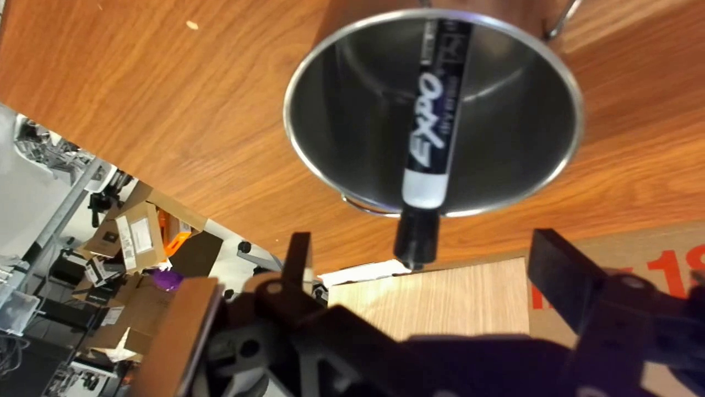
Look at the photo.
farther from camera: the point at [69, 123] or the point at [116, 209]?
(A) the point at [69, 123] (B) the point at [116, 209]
B
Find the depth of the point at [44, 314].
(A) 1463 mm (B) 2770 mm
B
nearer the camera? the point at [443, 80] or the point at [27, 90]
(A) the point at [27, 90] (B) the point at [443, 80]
B
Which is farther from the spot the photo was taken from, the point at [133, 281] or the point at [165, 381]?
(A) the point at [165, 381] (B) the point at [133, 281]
B
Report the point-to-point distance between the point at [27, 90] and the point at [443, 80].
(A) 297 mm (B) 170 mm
A
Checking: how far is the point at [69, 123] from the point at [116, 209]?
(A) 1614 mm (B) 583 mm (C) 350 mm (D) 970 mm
A
